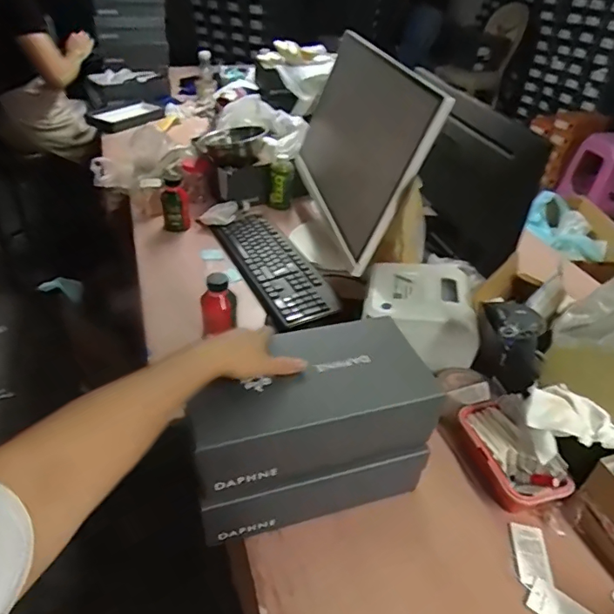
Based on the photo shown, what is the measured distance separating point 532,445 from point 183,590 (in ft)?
3.205

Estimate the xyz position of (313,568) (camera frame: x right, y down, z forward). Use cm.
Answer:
(0.7, 32.4, 59.8)

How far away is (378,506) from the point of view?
0.658 metres

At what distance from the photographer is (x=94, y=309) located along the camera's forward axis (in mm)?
1692

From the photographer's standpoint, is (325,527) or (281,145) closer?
(325,527)

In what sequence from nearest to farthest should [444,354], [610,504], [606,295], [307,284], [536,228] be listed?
[610,504] → [606,295] → [444,354] → [307,284] → [536,228]

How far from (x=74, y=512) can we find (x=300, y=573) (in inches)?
13.31

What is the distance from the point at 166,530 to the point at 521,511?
3.182 feet

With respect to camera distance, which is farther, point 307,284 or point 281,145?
point 281,145

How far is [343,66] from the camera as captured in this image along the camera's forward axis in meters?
1.224

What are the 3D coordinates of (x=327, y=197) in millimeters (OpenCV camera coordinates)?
(53, -278, 1240)

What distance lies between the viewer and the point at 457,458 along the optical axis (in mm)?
708

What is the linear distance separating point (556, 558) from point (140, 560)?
101.4 cm

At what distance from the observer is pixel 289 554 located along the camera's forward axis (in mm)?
610

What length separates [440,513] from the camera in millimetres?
653

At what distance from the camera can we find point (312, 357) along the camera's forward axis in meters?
0.624

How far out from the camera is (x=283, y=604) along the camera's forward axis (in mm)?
564

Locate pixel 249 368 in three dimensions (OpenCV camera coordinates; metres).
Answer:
(-0.065, 0.069, 0.545)

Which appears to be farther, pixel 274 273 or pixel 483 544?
pixel 274 273

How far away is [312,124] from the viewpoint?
4.327 ft

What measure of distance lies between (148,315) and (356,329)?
2.332ft

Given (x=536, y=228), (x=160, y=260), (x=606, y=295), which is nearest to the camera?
(x=606, y=295)

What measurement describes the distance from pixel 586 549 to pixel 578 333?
29.4cm
